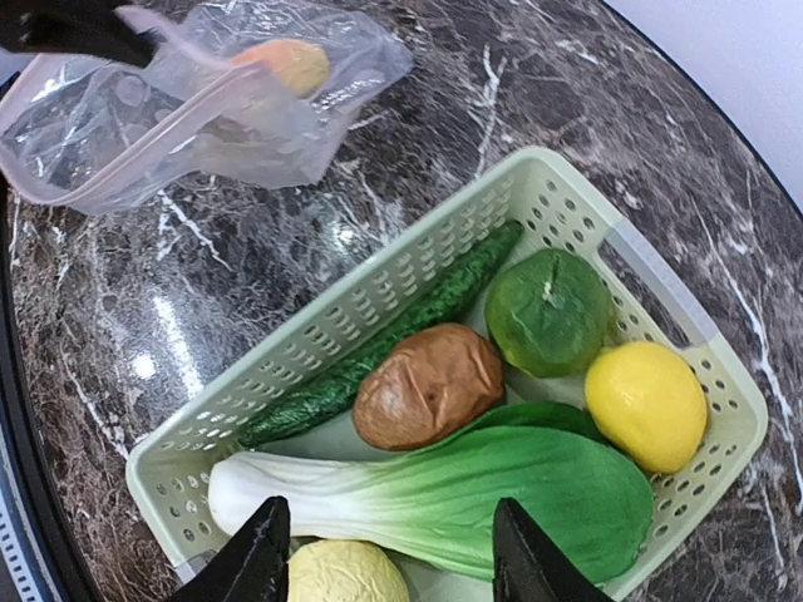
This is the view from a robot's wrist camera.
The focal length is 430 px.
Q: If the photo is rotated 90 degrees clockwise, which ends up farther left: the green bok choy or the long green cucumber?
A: the green bok choy
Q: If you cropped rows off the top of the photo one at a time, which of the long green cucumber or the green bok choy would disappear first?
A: the long green cucumber
